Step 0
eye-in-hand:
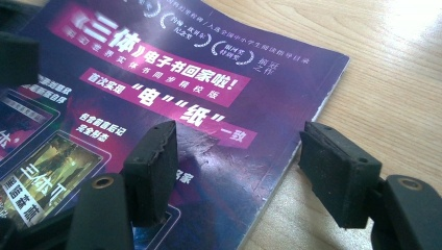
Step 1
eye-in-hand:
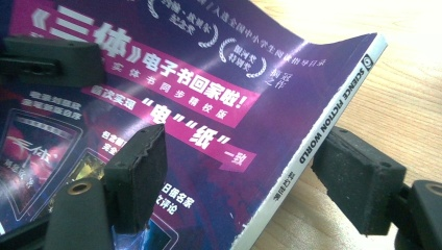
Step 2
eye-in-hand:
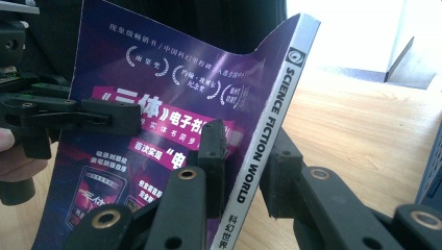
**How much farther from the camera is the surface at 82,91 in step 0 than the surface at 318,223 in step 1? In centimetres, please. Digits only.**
2.1

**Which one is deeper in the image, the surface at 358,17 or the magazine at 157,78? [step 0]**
surface at 358,17

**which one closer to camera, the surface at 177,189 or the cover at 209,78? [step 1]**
surface at 177,189

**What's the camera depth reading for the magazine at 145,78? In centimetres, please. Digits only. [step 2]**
17.1

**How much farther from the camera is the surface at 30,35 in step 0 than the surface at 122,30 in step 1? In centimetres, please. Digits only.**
2.5

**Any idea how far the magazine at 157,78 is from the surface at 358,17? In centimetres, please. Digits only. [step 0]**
14.4

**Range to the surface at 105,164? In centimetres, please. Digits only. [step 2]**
17.5

